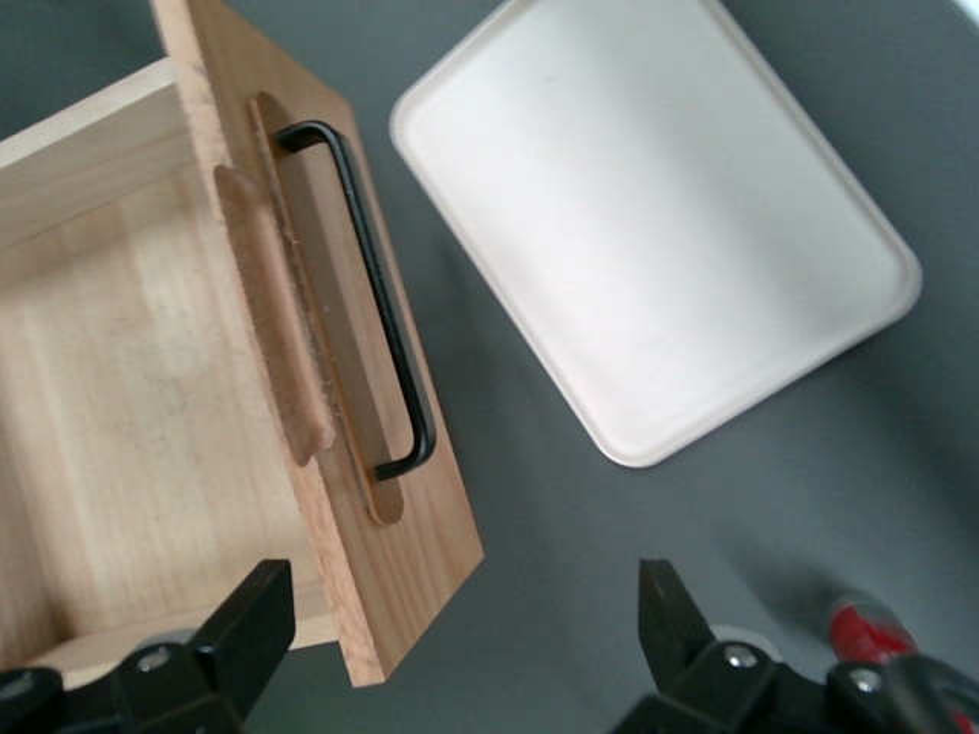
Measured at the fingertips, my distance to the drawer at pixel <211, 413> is 262 millimetres.
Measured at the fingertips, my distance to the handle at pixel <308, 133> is 208 millimetres.
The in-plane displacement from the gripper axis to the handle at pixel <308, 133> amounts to 76 millimetres left and 144 millimetres up.
